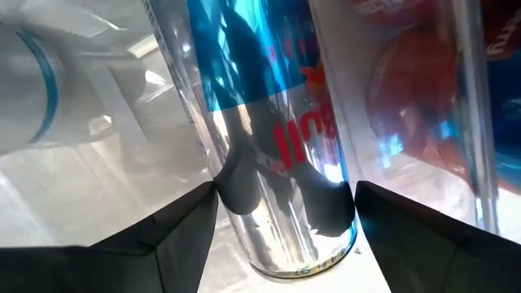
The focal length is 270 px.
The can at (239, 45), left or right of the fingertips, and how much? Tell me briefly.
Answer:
0.7 inches to the left or so.
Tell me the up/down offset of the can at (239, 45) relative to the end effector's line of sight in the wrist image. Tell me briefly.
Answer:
It's 2.2 inches up.
